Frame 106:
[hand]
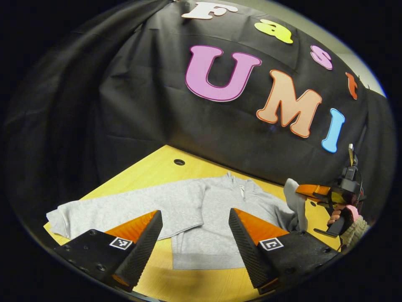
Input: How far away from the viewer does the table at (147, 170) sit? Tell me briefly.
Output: Depth: 46.1 centimetres.
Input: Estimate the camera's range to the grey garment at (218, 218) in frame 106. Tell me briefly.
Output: Somewhere near 34.0 centimetres.
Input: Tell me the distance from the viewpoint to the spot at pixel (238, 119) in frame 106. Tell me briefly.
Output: Its depth is about 56.6 centimetres.
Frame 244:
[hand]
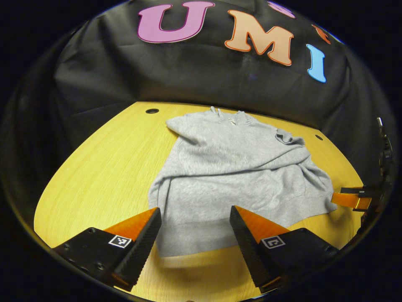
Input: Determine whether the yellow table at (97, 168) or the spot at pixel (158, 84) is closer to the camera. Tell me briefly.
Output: Closer: the yellow table at (97, 168)
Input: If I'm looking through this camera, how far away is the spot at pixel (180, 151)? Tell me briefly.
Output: 26.9 centimetres from the camera.
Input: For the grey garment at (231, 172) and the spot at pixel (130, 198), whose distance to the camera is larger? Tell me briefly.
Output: The grey garment at (231, 172) is farther.
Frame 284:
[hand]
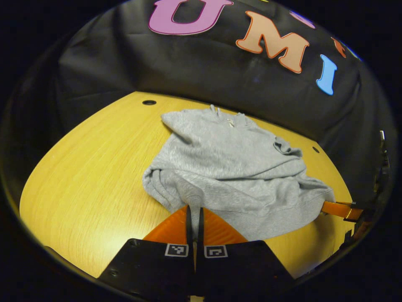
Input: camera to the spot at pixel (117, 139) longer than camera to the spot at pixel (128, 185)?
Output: yep
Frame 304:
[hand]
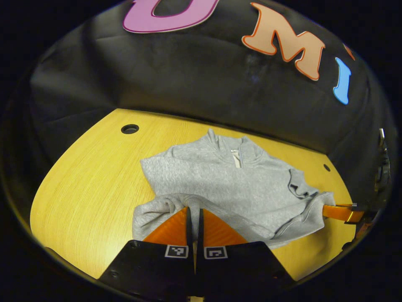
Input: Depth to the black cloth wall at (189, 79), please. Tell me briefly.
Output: The black cloth wall at (189, 79) sits about 33.2 centimetres away.
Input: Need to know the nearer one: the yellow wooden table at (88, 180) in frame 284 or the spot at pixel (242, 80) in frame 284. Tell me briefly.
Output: The closer one is the yellow wooden table at (88, 180) in frame 284.
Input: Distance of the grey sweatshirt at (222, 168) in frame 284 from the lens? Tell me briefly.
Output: Looks like 23.4 centimetres.
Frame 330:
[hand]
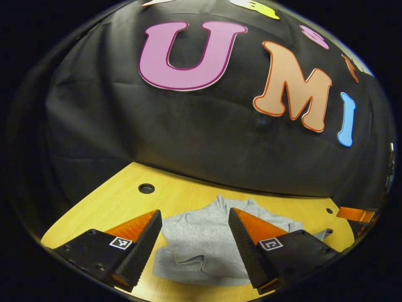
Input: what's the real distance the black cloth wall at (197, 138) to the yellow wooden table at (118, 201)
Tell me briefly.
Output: Just about 31.0 centimetres.
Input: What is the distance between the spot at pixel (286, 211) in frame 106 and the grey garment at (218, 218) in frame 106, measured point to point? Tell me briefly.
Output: Roughly 32.5 centimetres in a straight line.
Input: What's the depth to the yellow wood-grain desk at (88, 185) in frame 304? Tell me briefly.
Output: Its depth is about 17.6 centimetres.
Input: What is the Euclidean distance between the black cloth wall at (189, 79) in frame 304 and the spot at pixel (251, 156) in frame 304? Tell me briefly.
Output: My estimate is 29.4 centimetres.
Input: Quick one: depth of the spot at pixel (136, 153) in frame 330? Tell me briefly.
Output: The depth is 45.9 centimetres.
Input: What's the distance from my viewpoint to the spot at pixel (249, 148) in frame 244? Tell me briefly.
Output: Depth: 30.4 centimetres.
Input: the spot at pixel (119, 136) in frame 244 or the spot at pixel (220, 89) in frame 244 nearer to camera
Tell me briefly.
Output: Going with the spot at pixel (119, 136) in frame 244.
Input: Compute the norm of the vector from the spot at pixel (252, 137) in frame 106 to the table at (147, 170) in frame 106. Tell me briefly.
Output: I get 47.6 centimetres.
